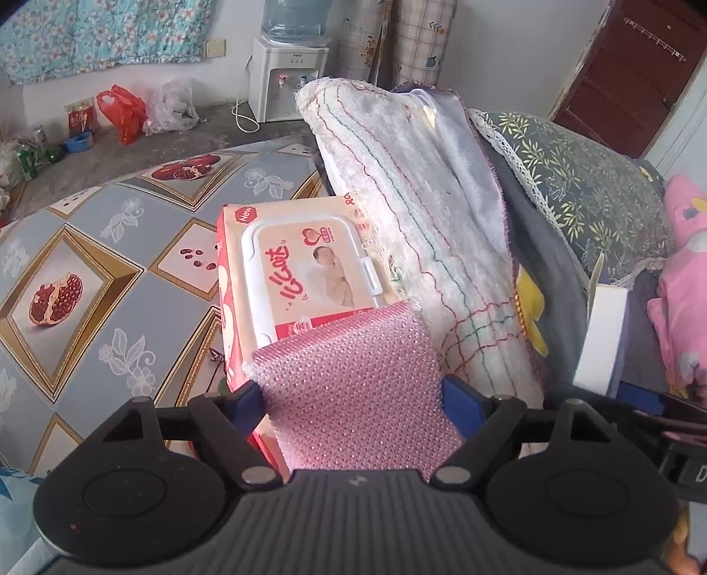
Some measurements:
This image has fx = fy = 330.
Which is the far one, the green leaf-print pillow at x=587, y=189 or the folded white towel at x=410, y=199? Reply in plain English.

The green leaf-print pillow is the farther one.

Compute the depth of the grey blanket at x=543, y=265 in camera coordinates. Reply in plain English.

Close to 25.6 cm.

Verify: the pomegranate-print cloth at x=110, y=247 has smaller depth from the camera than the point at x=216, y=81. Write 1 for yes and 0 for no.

1

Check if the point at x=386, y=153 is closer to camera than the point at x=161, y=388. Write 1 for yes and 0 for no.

0

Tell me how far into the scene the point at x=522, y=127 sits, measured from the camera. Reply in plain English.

Around 34.9 cm.

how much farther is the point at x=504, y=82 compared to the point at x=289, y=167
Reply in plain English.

Roughly 118.9 cm.

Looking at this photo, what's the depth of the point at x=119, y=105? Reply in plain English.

Its depth is about 87.8 cm.

